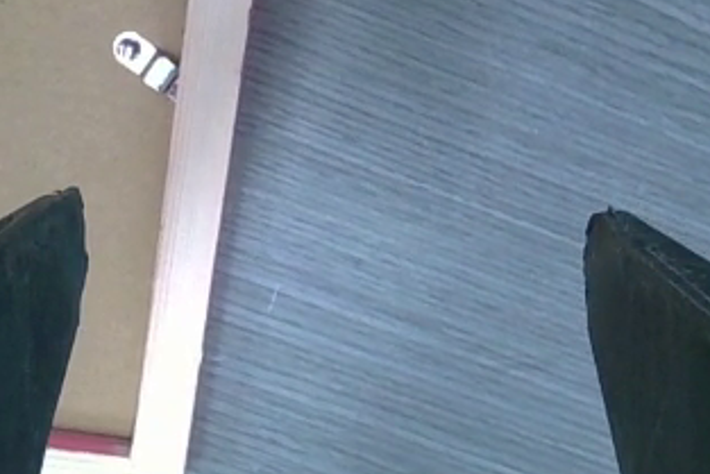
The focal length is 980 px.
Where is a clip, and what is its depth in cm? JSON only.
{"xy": [146, 62], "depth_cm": 23.5}
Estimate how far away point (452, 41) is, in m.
0.25
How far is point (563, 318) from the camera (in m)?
0.27
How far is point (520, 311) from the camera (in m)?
0.26
